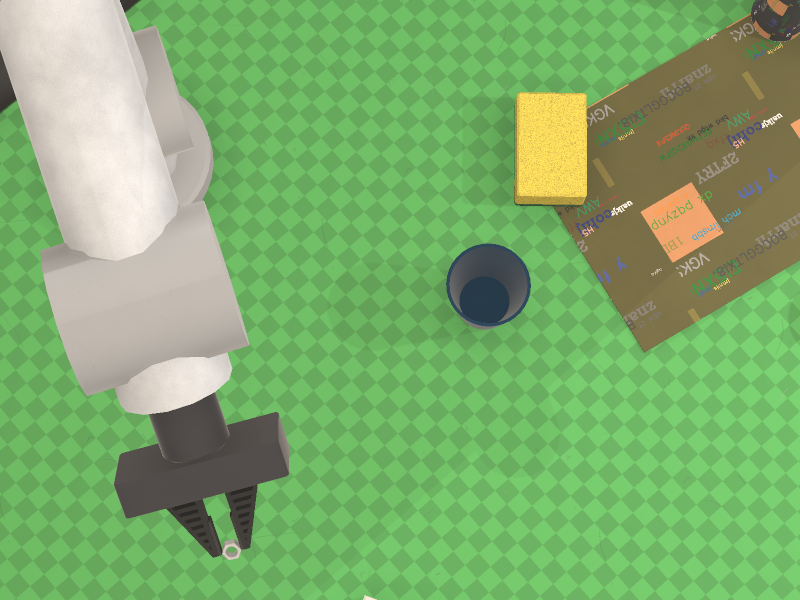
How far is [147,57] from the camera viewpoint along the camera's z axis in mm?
1478

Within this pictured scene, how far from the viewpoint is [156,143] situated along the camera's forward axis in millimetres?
1247

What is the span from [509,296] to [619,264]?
107mm

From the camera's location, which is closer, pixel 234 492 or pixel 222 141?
pixel 234 492

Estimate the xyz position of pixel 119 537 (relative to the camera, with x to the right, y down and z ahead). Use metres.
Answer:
(-0.252, 0.214, 1.632)

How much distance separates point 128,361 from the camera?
1228mm

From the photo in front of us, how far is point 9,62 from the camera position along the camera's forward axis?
1.22 m

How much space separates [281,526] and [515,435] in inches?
8.95

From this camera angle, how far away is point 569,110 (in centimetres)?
166.7

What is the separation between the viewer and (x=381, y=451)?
5.405 feet

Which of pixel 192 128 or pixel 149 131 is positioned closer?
pixel 149 131

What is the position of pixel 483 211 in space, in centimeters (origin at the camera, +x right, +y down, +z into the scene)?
(7.8, -8.3, 169.1)

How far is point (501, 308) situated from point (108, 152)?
1.808 ft

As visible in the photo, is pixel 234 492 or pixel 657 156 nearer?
pixel 234 492

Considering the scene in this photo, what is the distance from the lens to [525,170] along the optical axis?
65.18 inches

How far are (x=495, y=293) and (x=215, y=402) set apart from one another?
44.8 cm

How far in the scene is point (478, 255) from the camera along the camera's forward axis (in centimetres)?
162.1
